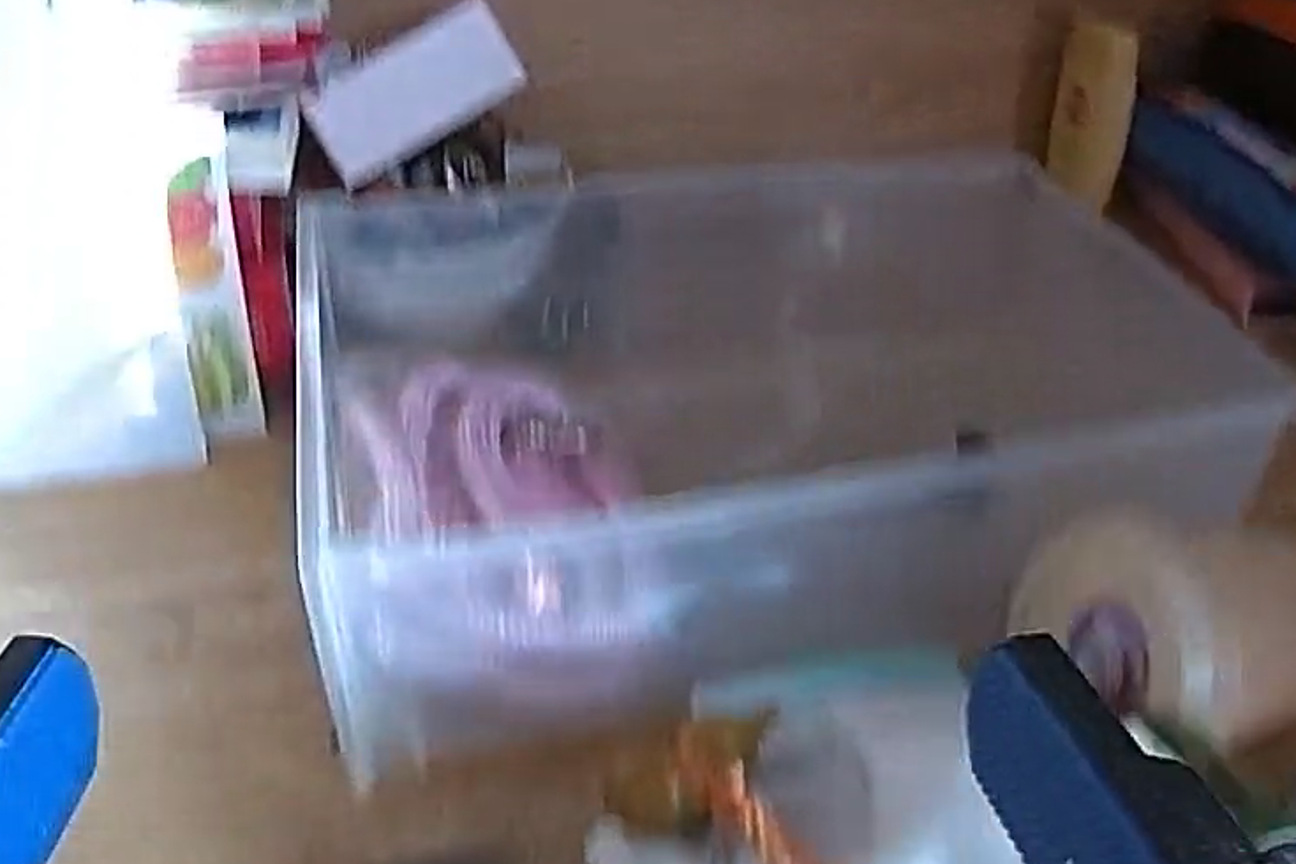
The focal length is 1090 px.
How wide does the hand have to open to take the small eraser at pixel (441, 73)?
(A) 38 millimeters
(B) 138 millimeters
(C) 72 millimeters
(A) 38 millimeters
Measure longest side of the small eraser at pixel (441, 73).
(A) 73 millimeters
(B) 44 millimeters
(A) 73 millimeters
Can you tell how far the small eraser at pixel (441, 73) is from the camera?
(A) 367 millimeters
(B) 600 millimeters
(A) 367 millimeters
